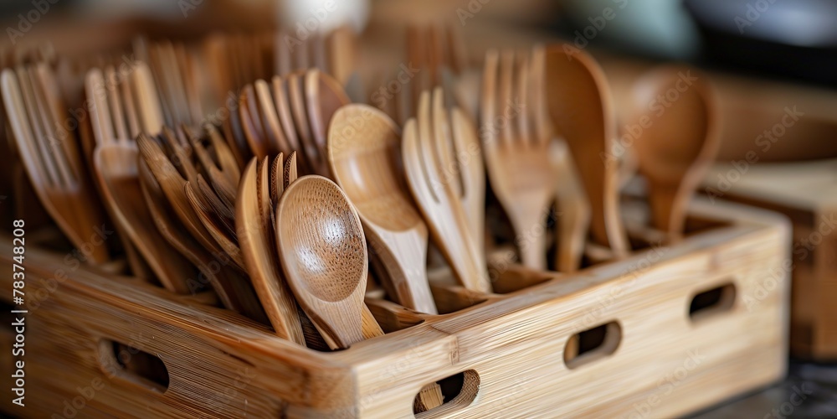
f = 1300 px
Operator: How long is the fork tine @ <51, 131> at its longest point?
Robot: 52mm
Operator: Could a parallel gripper set to 59mm close around the wooden fork @ <517, 152>?
Robot: yes
Operator: Determine the physical width of the oval handle cutout @ <133, 365>.
Robot: 13mm
